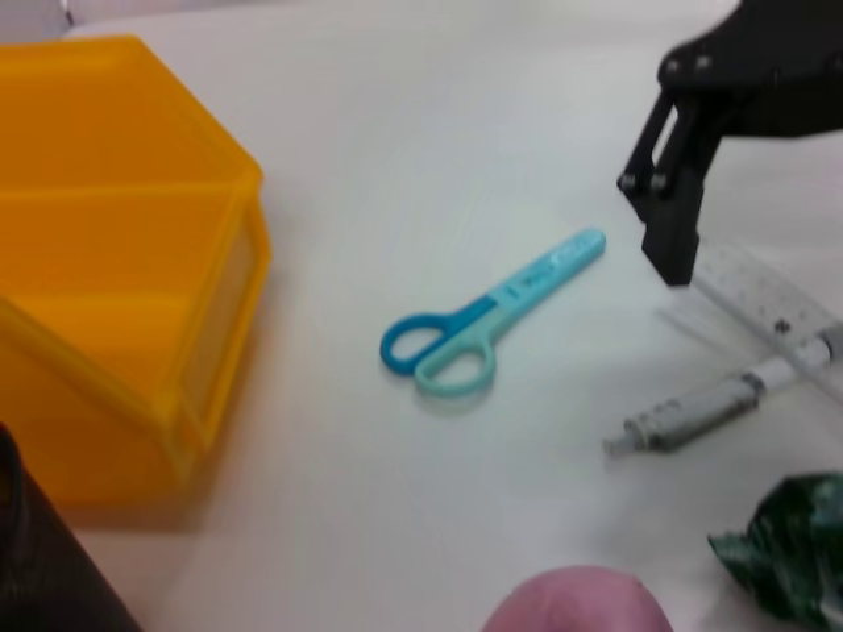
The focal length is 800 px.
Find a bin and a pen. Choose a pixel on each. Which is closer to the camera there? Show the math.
Bin: at (120, 263), depth ~ 36.3 cm
Pen: at (711, 410), depth ~ 29.1 cm
Depths: 29.1 < 36.3
Closer to the camera: pen
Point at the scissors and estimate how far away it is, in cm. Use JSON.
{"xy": [494, 317], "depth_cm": 33.7}
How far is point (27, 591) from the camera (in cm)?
17.6
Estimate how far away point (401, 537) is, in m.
0.276
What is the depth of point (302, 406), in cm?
32.4
